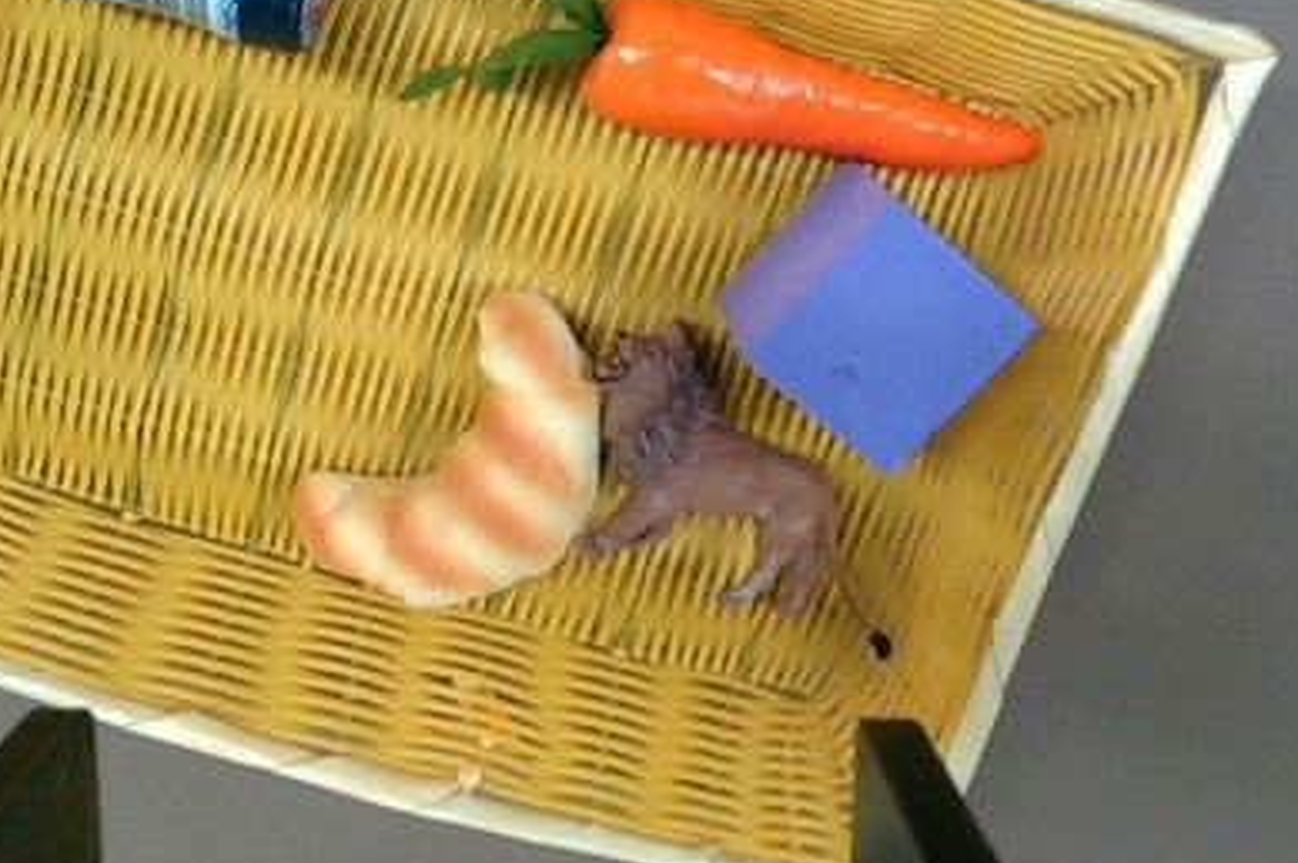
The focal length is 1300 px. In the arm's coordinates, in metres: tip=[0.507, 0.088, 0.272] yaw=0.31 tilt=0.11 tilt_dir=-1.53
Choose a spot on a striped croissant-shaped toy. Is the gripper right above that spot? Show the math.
Striped croissant-shaped toy: at (493, 520)
Spot straight below the gripper: (557, 275)
Gap right in the picture ≈ -0.020 m
Gap up in the picture ≈ -0.071 m
Picture right, in the arm's axes = (cos(yaw), sin(yaw)) = (cos(0.31), sin(0.31)) = (0.952, 0.305)
Picture up, in the arm's axes = (-sin(yaw), cos(yaw)) = (-0.305, 0.952)
Move = gap right × picture right + gap up × picture up = -0.020 × (0.952, 0.305) + (-0.071) × (-0.305, 0.952) = (0.003, -0.074) m
New position = tip + move = (0.507, 0.088) + (0.003, -0.074) = (0.510, 0.014) m
Length of the move = √(0.003² + (-0.074)²) = 0.074 m
Lined up (within 0.02 m)? 0.074 ≥ 0.02, so no
